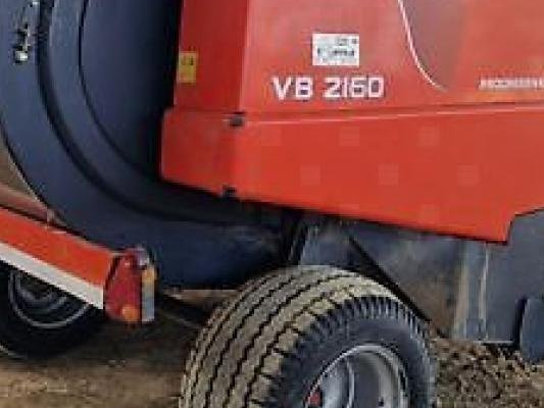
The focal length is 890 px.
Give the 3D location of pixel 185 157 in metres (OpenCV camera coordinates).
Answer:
(-0.20, -0.11, 2.10)

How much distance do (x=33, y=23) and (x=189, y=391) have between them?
3.09 ft

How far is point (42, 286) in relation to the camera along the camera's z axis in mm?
3450

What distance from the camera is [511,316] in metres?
2.76

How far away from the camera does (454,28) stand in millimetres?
2362

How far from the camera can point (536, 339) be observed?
284 cm

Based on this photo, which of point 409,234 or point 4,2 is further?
point 409,234

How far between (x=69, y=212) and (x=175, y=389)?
119 cm

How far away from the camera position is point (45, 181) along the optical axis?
215 centimetres

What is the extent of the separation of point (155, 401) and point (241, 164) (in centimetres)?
139

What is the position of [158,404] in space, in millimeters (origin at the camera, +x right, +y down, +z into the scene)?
(-383, 679, 3091)

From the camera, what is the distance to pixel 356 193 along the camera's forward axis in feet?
7.28

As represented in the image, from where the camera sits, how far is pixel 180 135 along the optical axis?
2.12 m

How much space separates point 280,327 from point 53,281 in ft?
2.09

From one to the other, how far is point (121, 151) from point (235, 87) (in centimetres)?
38

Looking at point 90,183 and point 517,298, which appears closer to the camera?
point 90,183

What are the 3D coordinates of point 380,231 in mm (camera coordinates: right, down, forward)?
(300, 73, 2447)

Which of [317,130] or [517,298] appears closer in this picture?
[317,130]

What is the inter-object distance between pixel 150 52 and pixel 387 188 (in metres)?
0.69

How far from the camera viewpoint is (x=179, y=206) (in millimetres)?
2321

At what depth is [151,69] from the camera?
2191 mm
